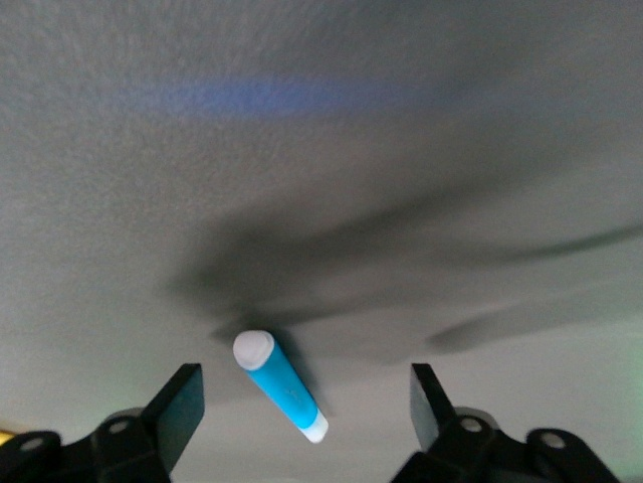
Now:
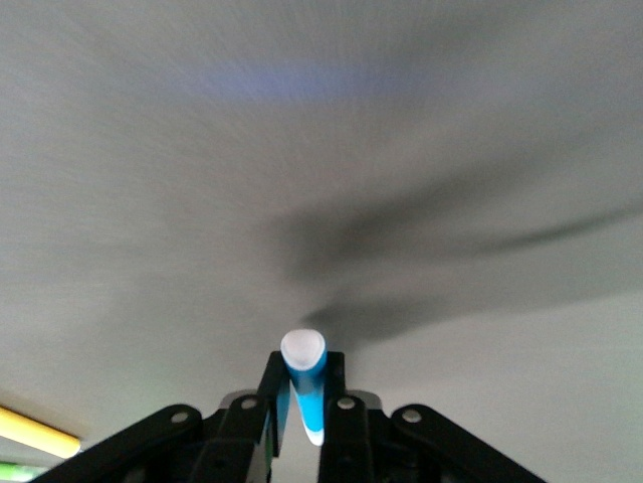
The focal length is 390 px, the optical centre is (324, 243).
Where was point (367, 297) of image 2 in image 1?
[309, 293]
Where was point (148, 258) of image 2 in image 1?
[22, 253]
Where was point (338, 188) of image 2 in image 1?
[245, 159]
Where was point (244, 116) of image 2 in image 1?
[83, 52]
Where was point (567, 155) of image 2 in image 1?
[555, 107]
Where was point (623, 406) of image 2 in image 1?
[603, 393]
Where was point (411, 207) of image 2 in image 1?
[348, 183]
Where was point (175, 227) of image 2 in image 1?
[43, 215]
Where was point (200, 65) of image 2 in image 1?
out of view
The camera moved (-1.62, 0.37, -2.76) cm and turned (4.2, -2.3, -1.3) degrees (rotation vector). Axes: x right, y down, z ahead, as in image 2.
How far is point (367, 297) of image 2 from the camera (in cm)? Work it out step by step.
Same point in image 1: (309, 293)
Lens distortion: small
With the camera's turn undone = (309, 293) rotated by (-4.2, 2.3, 1.3) degrees = (323, 322)
Parallax in x = 323 − 367 = -44 px
Pixels from centre = 323 − 324 = -1 px
Depth = (focal length × move right − pixels from centre × move ahead) / parallax = (390 × (-1.62) − (-1) × (-2.76)) / (-44) = (-631.8 − 2.76) / (-44) = -634.56 / (-44) = 14.4 cm
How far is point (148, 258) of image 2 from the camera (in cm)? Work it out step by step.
Same point in image 1: (22, 253)
Lens distortion: small
With the camera's turn undone = (22, 253) rotated by (-4.2, 2.3, 1.3) degrees = (45, 274)
Parallax in x = 45 − 148 = -103 px
Pixels from centre = 45 − 324 = -279 px
Depth = (focal length × move right − pixels from centre × move ahead) / parallax = (390 × (-1.62) − (-279) × (-2.76)) / (-103) = (-631.8 − 770.04) / (-103) = -1401.84 / (-103) = 13.6 cm
